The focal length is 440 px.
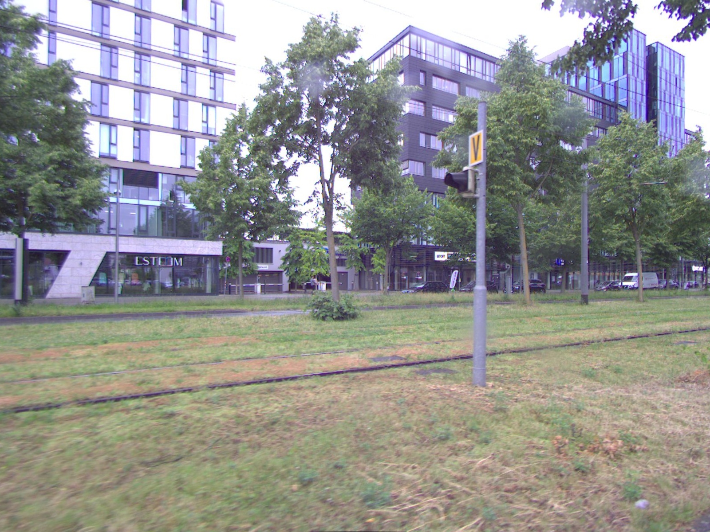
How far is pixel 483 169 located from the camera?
18.4 ft

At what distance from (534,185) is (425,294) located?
10.1 m

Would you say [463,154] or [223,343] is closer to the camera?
[463,154]

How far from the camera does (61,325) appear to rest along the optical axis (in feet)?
35.9

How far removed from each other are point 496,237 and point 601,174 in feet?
43.2

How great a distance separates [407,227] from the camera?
28.7 metres

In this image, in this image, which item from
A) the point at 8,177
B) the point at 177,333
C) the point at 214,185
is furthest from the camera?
the point at 214,185

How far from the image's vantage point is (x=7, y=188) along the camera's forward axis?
66.1 ft

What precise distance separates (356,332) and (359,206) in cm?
2033

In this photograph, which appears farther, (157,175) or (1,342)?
(157,175)

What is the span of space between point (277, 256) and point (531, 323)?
42.4 metres

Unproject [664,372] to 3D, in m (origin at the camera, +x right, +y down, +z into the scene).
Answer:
(4.23, 1.40, 5.91)

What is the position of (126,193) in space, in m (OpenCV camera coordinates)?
(-17.91, -5.41, 34.48)

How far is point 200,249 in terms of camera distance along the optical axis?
36987 millimetres

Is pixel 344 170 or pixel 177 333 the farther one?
pixel 344 170

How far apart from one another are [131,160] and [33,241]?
8838 millimetres

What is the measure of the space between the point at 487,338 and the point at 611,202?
798 inches

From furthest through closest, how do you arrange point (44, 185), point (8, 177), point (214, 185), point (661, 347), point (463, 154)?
1. point (214, 185)
2. point (8, 177)
3. point (44, 185)
4. point (661, 347)
5. point (463, 154)

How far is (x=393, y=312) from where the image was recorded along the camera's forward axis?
1517 centimetres

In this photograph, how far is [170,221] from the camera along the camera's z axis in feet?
139

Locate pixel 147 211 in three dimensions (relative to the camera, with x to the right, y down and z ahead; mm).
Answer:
(-16761, -4212, 35431)

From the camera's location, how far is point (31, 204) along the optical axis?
1883cm

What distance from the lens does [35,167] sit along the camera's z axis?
22.0m
